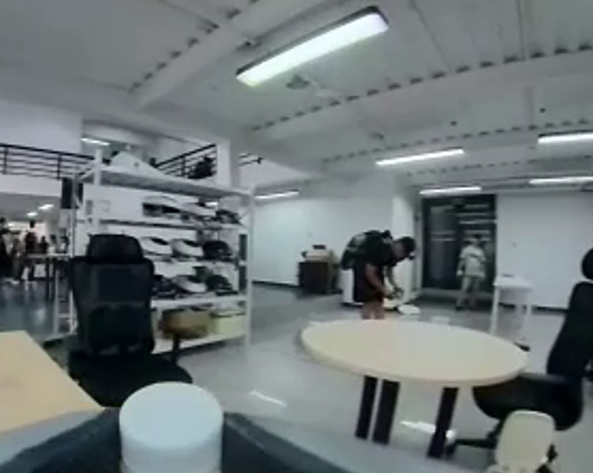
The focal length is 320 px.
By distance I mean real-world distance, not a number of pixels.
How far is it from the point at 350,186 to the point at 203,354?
404.2 cm

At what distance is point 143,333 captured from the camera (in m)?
1.573

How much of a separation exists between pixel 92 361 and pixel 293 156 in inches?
169.82

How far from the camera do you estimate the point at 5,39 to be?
1.646 meters

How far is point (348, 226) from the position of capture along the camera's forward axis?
6044mm

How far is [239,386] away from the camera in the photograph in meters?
2.477

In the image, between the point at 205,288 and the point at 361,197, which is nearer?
the point at 205,288

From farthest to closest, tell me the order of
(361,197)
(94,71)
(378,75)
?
(361,197), (378,75), (94,71)

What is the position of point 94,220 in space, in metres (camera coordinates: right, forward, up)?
(-1.569, 2.214, 0.154)

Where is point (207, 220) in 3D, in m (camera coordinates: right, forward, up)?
(-0.889, 3.245, 0.173)

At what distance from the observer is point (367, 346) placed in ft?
4.462

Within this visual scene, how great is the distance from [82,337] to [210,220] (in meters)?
2.076

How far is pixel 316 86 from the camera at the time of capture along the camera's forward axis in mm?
2835

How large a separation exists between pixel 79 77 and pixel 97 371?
2818mm

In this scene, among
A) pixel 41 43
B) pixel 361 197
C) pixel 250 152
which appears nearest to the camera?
pixel 41 43

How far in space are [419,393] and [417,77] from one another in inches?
113.21

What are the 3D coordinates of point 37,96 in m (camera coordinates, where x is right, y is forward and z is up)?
(-2.213, 2.168, 1.367)

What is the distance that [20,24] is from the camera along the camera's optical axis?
157.0 centimetres

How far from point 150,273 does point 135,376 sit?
60.7 cm

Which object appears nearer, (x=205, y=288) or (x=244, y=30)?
(x=244, y=30)

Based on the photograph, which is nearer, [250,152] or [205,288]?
[205,288]

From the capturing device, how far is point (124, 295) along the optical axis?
1.528m

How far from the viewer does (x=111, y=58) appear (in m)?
2.351
